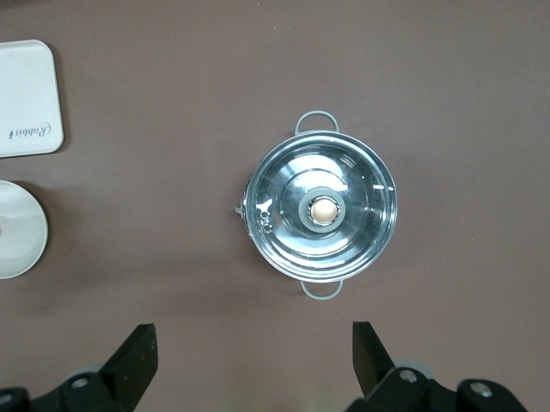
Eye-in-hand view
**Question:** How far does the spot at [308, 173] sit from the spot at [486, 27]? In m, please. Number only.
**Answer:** 0.443

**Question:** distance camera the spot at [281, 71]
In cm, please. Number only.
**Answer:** 64.5

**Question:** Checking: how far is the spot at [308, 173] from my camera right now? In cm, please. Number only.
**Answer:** 60.8

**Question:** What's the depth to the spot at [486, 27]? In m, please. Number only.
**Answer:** 0.627

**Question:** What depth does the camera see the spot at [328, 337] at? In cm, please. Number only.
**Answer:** 67.2

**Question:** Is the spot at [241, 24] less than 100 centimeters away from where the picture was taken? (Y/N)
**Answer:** Y

